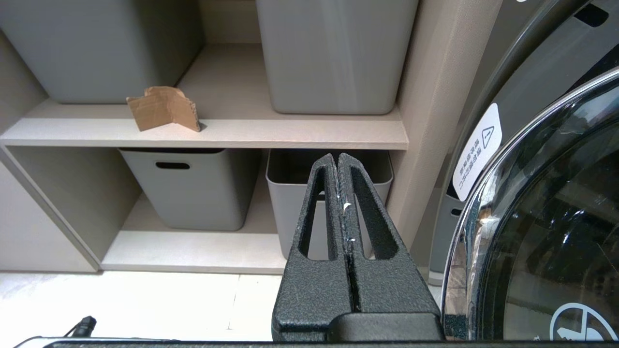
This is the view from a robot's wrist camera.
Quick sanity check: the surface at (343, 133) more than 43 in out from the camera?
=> no
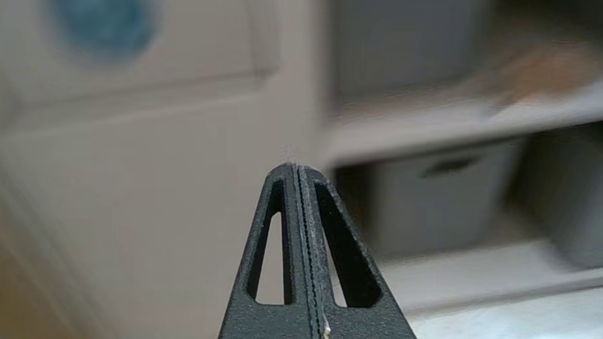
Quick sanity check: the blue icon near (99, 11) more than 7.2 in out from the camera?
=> yes
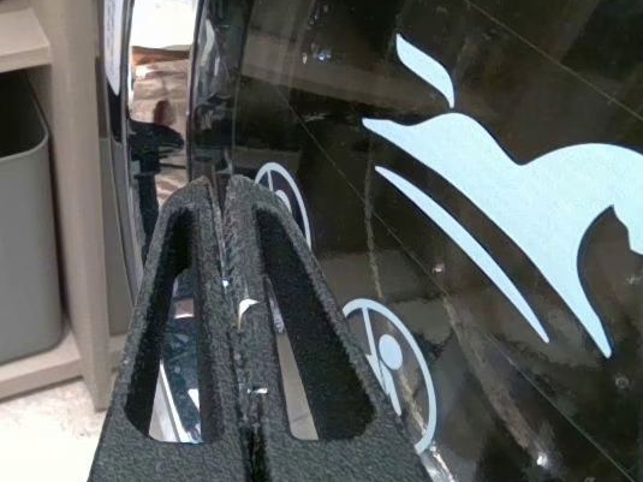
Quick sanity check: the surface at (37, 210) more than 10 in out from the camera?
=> yes
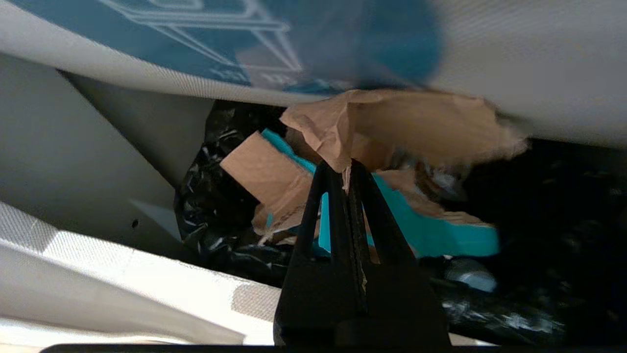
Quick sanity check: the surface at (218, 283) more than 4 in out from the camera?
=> yes
